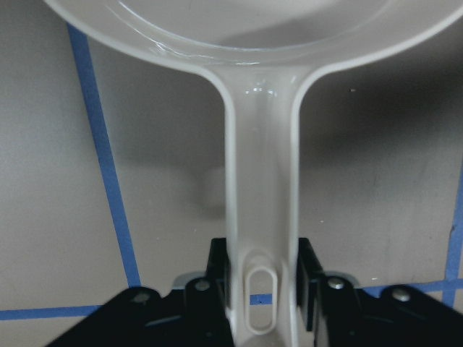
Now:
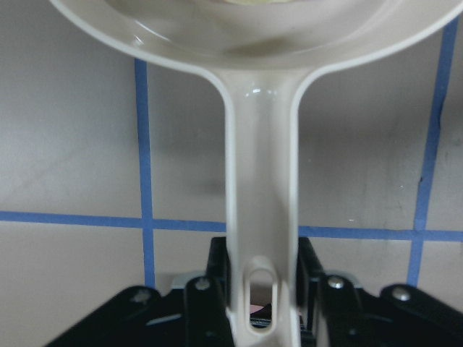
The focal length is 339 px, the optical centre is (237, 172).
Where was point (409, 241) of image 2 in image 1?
[440, 292]
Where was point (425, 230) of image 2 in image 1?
[457, 279]
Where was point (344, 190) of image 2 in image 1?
[365, 249]
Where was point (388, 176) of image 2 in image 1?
[415, 229]
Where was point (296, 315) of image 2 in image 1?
moved
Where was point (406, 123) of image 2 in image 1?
[435, 170]
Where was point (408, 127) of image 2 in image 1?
[438, 174]
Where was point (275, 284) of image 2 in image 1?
moved
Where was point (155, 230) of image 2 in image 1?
hidden
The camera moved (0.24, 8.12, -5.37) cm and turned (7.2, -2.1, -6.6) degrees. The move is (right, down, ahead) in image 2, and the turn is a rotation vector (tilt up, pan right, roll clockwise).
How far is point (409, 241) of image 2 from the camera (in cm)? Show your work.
In image 1: (440, 292)
Lens distortion: small
Without the rotation = (440, 292) rotated by (-7.2, 2.1, 6.6) degrees = (451, 372)
Parallax in y = 372 - 241 = 131 px
Pixels from centre = 372 - 172 = 200 px
Depth = (focal length × move down - pixels from centre × move ahead) / parallax = (339 × 8.12 - 200 × (-5.37)) / 131 = (2752.68 - (-1074)) / 131 = 3826.68 / 131 = 29.2 cm
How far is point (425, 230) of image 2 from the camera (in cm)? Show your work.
In image 1: (457, 279)
Lens distortion: small
Without the rotation = (457, 279) rotated by (-7.2, 2.1, 6.6) degrees = (470, 359)
Parallax in y = 359 - 230 = 129 px
Pixels from centre = 359 - 172 = 187 px
Depth = (focal length × move down - pixels from centre × move ahead) / parallax = (339 × 8.12 - 187 × (-5.37)) / 129 = (2752.68 - (-1004.19)) / 129 = 3756.87 / 129 = 29.1 cm
